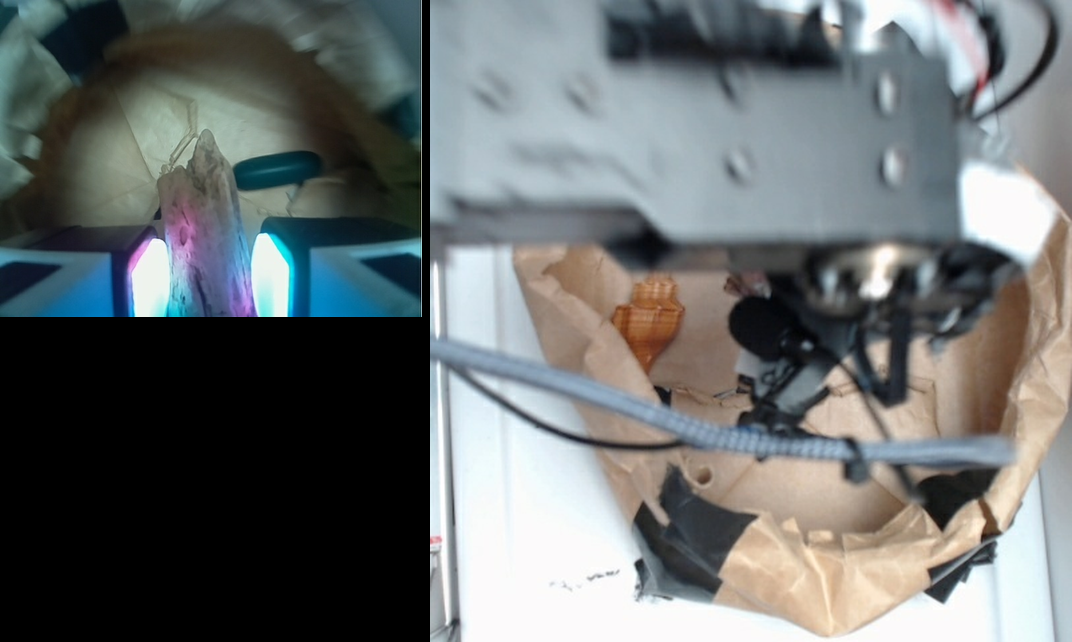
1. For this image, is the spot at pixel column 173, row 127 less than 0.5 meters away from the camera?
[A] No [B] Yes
[B] Yes
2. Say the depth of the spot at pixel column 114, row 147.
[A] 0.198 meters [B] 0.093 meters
[A] 0.198 meters
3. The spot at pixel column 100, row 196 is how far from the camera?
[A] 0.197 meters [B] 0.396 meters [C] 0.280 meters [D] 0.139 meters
[A] 0.197 meters
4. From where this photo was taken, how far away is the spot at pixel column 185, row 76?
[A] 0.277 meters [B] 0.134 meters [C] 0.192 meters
[C] 0.192 meters
